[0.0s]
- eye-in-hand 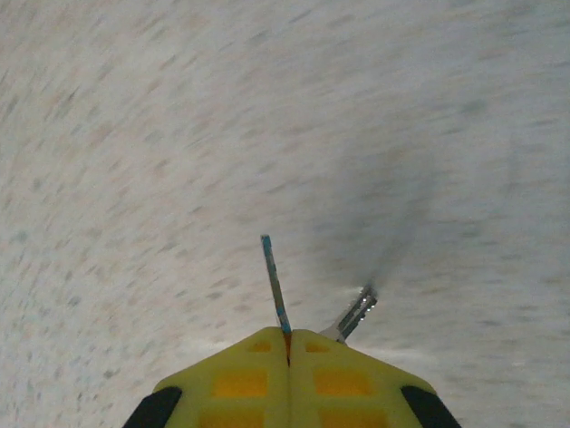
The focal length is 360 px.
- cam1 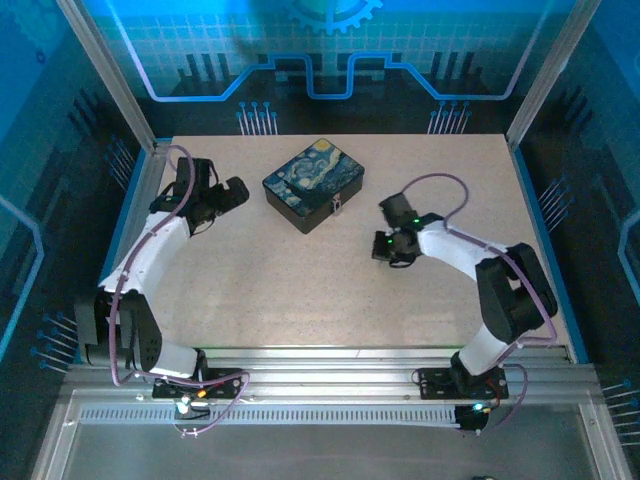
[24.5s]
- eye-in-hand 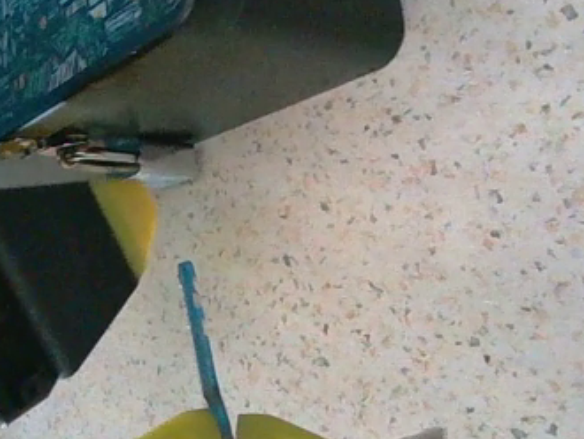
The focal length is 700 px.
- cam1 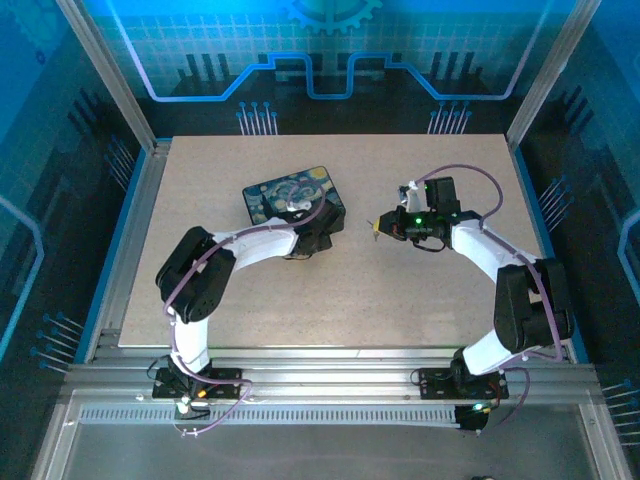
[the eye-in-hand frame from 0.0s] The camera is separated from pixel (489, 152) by 4.2 inches.
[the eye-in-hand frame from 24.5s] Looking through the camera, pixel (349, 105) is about 9.3 inches away.
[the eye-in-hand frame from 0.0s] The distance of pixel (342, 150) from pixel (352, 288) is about 1.9 inches.
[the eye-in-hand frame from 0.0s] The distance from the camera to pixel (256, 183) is 5.0 inches.
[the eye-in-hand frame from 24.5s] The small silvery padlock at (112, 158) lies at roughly 9.6 inches from the camera.
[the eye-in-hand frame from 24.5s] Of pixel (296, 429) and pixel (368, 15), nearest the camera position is pixel (296, 429).
